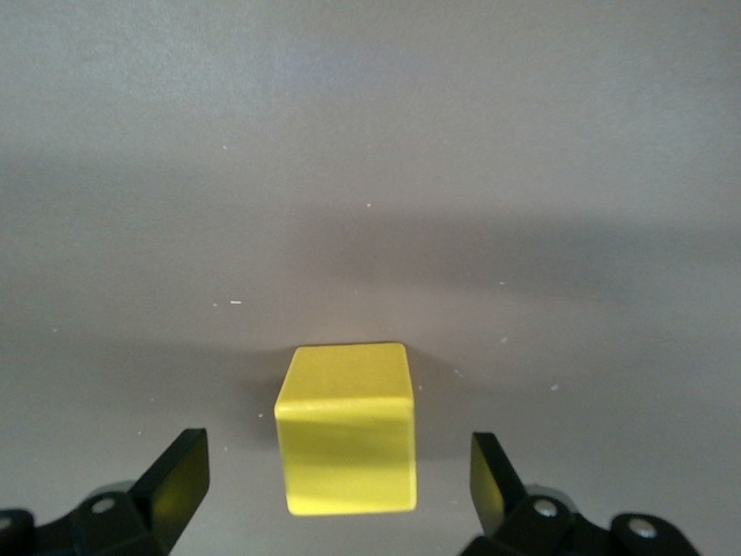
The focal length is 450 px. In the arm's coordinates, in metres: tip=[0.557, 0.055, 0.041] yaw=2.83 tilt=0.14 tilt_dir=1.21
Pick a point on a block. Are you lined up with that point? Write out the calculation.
Block: at (349, 446)
Where the gripper would land: (343, 442)
Error right in the picture ≈ 0.002 m
Error up in the picture ≈ 0.001 m
Picture right, in the arm's axes = (cos(yaw), sin(yaw)) = (cos(2.83), sin(2.83)) = (-0.952, 0.307)
Picture up, in the arm's axes = (-sin(yaw), cos(yaw)) = (-0.307, -0.952)
Move = error right × picture right + error up × picture up = 0.002 × (-0.952, 0.307) + 0.001 × (-0.307, -0.952) = (-0.002, 0.000) m
Goal = tip + move = (0.557, 0.055) + (-0.002, 0.000) = (0.555, 0.055) m
Length of the move = √((-0.002)² + 0.000²) = 0.002 m
Lined up (within 0.02 m)? 0.002 < 0.02, so yes
